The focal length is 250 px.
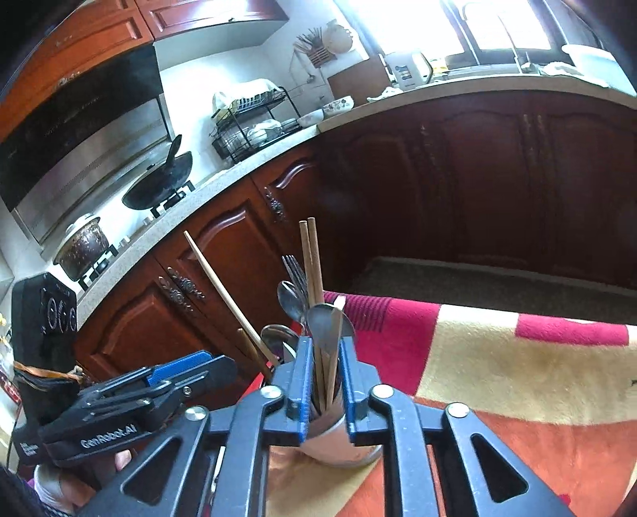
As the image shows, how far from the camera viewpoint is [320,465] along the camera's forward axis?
22.9 cm

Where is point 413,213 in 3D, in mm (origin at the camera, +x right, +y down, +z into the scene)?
(380, -283, 931)

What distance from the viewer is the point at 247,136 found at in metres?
1.003

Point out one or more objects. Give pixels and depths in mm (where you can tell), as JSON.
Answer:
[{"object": "dark wooden cabinets", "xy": [477, 179], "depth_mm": 649}, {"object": "thin wooden stick", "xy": [334, 358]}]

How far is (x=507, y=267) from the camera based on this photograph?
2.612ft

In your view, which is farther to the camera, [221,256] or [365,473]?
[221,256]

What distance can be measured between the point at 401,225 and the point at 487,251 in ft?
1.286

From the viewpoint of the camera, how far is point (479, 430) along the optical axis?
0.177ft

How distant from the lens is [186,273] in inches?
25.05

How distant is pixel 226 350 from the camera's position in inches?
29.72

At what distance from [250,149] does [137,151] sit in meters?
0.575

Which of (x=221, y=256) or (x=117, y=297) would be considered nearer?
(x=117, y=297)

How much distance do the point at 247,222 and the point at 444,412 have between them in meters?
0.779

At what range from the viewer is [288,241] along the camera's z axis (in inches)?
34.87

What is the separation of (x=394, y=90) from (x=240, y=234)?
0.821 m

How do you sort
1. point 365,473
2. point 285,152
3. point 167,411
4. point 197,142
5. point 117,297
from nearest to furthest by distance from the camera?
point 167,411 → point 365,473 → point 117,297 → point 285,152 → point 197,142

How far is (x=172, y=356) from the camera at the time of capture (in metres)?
0.624

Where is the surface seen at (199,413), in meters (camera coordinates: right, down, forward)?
(-0.041, 0.045, 0.067)
